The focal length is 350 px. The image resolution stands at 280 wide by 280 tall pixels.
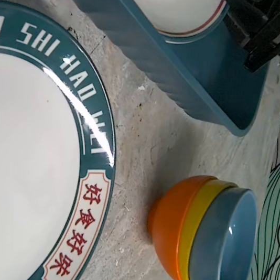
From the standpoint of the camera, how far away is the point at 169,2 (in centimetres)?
30.1

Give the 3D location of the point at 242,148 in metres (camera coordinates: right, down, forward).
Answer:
(0.170, 0.012, 0.627)

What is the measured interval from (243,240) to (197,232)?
9.2 cm

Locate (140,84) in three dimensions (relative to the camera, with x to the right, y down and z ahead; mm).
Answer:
(-1, -53, 357)

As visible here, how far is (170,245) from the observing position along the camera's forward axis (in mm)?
360

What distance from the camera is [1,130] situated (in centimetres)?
21.5

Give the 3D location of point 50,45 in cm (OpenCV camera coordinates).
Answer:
(-5.8, -5.6, 21.6)

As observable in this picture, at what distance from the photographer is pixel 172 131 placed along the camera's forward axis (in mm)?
422

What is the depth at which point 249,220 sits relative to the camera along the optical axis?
406 millimetres

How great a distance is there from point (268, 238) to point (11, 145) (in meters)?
0.750

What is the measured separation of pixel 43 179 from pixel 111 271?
0.153m

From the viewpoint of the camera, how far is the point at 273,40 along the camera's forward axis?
1.046 feet

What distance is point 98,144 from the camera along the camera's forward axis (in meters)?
0.270

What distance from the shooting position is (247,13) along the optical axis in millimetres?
314

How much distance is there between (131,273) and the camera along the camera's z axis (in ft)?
1.302
